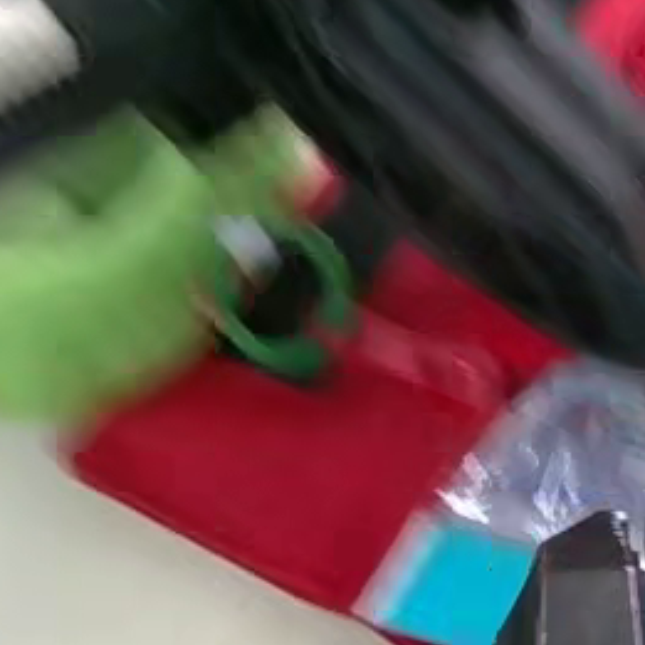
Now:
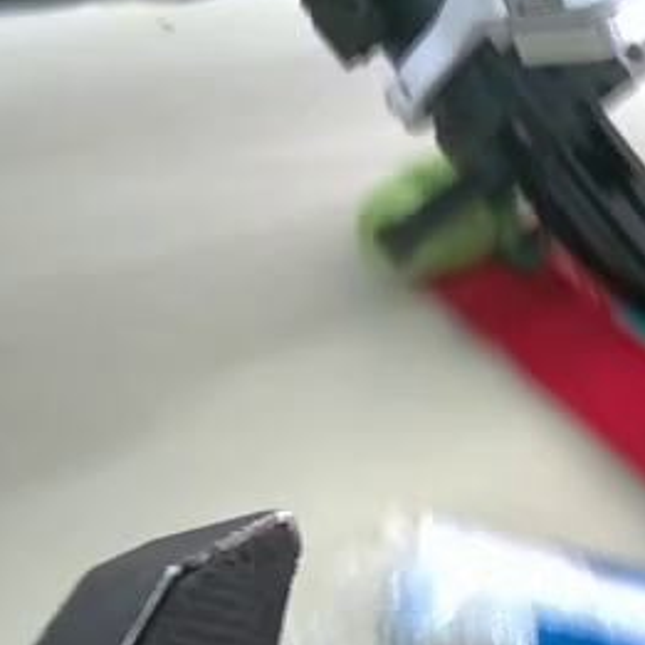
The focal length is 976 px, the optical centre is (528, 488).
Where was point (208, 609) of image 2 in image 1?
on the gripper
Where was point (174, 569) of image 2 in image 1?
on the gripper
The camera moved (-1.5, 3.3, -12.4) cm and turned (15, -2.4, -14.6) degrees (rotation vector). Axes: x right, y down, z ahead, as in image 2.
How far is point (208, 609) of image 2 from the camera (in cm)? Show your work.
Same point in image 1: it moves with the camera, so can't triangulate
Depth ≈ 7.8 cm
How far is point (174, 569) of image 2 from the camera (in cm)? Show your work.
Same point in image 1: it moves with the camera, so can't triangulate
Depth ≈ 7.5 cm
